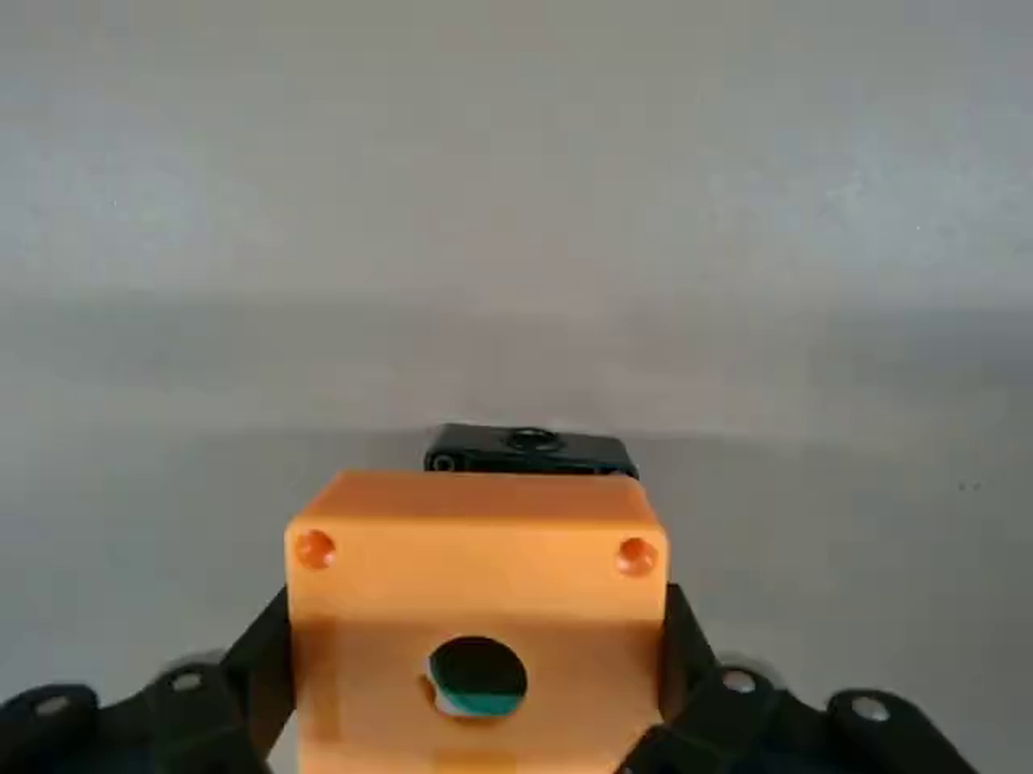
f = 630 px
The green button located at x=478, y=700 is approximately 2 centimeters in width.
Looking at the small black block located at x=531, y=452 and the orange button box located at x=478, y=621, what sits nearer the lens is the orange button box.
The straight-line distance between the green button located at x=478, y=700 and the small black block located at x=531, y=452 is 9 centimeters.
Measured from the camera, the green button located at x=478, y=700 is 13 centimeters away.
